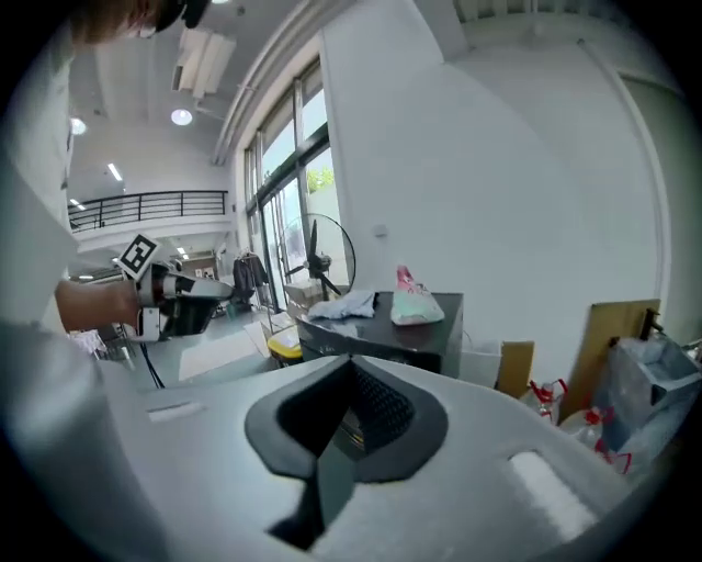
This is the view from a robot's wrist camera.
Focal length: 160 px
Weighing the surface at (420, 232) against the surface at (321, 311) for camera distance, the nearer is the surface at (321, 311).
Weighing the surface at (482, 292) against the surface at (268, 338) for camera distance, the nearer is the surface at (482, 292).
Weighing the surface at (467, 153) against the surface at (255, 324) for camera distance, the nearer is the surface at (467, 153).
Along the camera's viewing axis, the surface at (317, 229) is 48 in out.
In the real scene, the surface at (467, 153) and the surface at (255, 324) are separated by 145 in, point to point.
